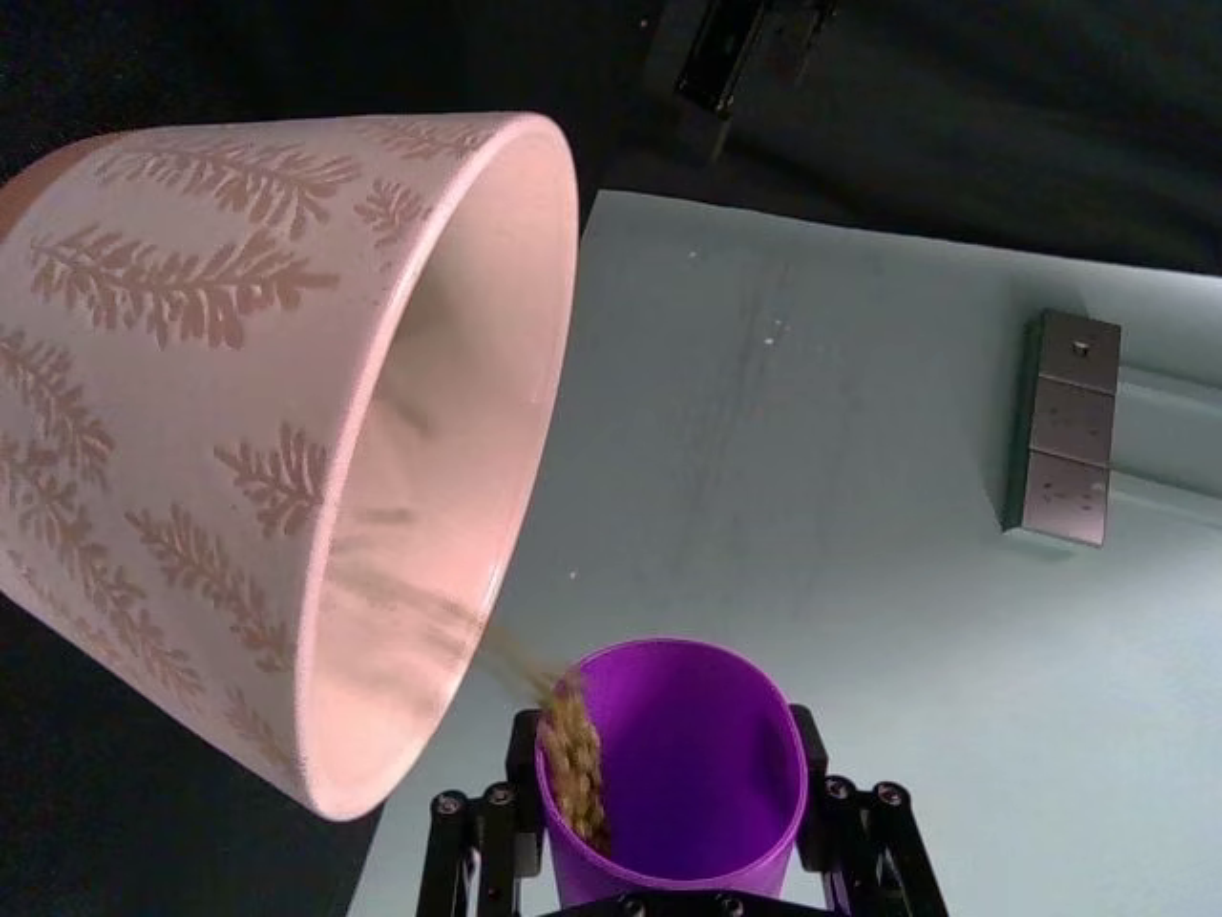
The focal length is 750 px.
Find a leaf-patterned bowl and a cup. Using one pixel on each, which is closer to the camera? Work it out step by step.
Leaf-patterned bowl: pixel (289, 480), depth ≈ 8.9 cm
Cup: pixel (673, 767), depth ≈ 16.4 cm
Compare the depths: 8.9 < 16.4
Answer: leaf-patterned bowl
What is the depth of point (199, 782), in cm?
23.7
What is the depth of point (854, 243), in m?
0.902
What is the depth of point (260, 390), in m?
0.091
